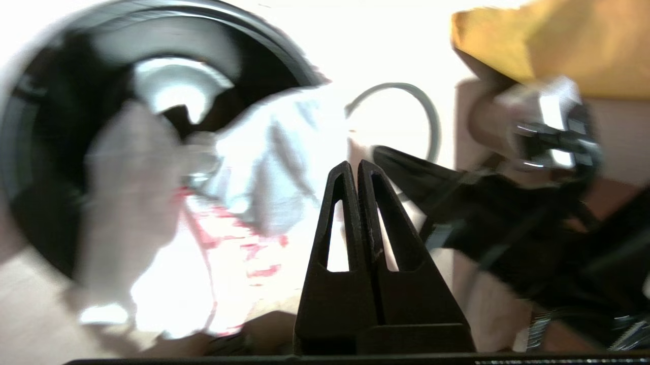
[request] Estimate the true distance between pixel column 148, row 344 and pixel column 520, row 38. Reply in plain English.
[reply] In the real scene, pixel column 148, row 344 and pixel column 520, row 38 are separated by 33.2 in, point to point.
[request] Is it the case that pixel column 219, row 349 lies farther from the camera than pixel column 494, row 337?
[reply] nope
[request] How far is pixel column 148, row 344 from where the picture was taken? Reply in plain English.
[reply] By my estimate, pixel column 148, row 344 is 23.2 in from the camera.
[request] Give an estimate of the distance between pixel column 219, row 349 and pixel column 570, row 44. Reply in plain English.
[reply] In the real scene, pixel column 219, row 349 and pixel column 570, row 44 are separated by 30.1 in, point to point.
